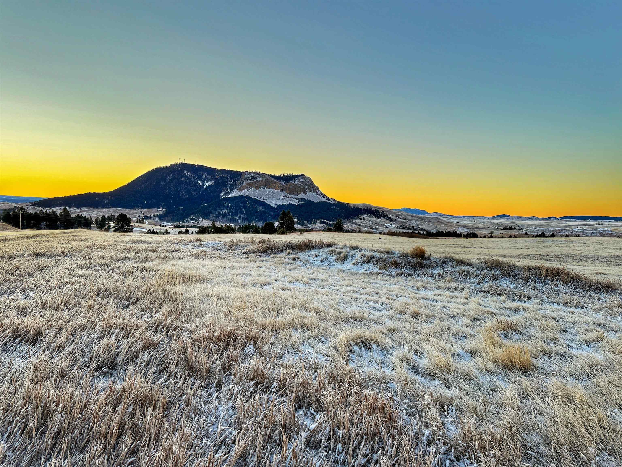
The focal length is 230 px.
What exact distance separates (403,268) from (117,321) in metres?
12.8

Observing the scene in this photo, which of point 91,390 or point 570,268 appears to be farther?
point 570,268

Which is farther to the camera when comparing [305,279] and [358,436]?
[305,279]

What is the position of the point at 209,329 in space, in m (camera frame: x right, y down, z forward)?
(-1.77, 1.67, 4.02)

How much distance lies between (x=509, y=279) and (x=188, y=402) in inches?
519

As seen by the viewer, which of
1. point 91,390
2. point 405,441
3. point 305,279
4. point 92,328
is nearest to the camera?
point 405,441

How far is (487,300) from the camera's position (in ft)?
26.5

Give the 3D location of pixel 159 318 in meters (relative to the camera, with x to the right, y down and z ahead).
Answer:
(-2.90, 1.62, 4.42)

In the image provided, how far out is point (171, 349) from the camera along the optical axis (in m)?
3.33

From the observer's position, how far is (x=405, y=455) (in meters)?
1.89

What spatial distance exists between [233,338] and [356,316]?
304 cm

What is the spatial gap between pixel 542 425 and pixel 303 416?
2.38 meters

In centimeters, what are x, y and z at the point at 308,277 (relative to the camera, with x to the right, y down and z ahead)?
(-11, 215, 1116)

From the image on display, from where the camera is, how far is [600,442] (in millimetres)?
2154

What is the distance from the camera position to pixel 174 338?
3.68 m

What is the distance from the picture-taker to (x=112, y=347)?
10.5 ft

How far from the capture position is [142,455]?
5.60 ft

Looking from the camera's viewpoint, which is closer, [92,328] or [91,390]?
[91,390]

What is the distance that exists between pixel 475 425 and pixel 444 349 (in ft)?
6.30

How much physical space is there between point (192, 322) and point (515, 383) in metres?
5.22

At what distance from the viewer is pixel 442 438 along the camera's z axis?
6.94 feet

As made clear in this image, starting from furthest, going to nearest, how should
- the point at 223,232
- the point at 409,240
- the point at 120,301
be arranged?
the point at 223,232 → the point at 409,240 → the point at 120,301

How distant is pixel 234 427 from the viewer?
2094 mm
